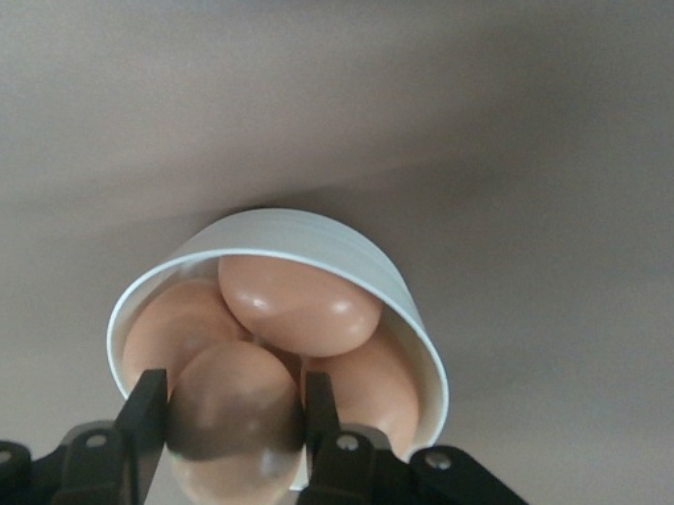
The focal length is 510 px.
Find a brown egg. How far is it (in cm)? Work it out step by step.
Position in the image: (305, 310)
Edges: (219, 282), (371, 332)
Size in pixels = √((371 − 219)² + (332 − 282)²) = 160 px
Actual size ≈ 5.2 cm
Distance = focal length × actual size / size in pixels = 510 × 5.2 / 160 = 16.6 cm
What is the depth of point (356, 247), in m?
0.172
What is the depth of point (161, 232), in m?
0.210
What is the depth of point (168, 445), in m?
0.143
